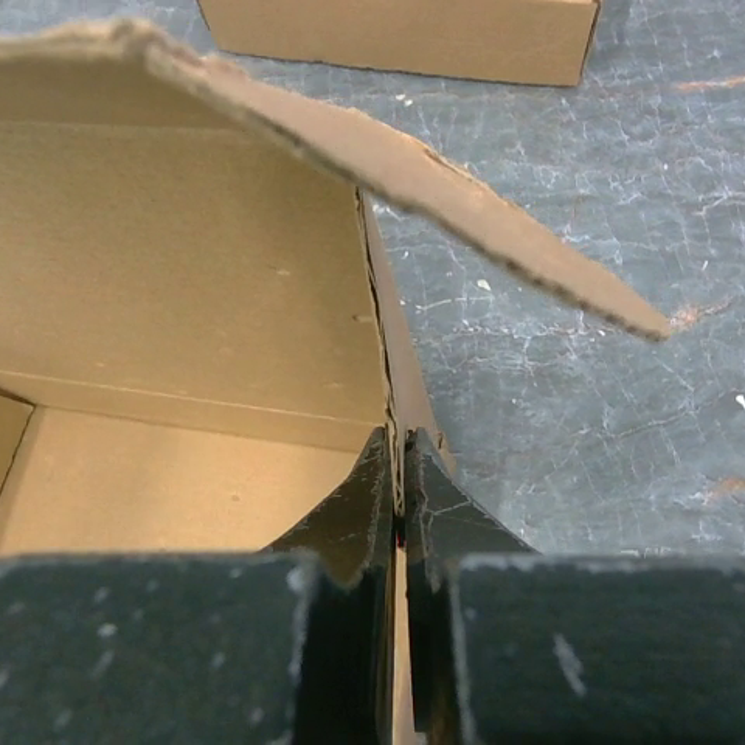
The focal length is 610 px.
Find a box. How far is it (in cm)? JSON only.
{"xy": [536, 42], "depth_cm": 37.9}
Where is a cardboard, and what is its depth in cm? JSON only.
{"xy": [155, 298], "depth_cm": 19.2}
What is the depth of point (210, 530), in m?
0.329
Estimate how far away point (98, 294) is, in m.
0.195
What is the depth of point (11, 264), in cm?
18.7
